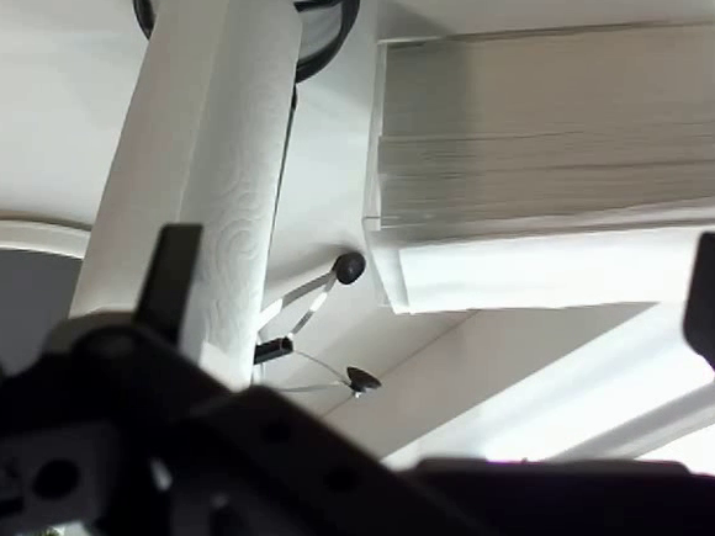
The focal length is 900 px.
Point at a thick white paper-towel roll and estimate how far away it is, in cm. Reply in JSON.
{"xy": [200, 153], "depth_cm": 47.4}
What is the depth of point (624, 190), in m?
0.551
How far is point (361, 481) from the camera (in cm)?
8.5
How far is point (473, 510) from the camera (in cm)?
8.8
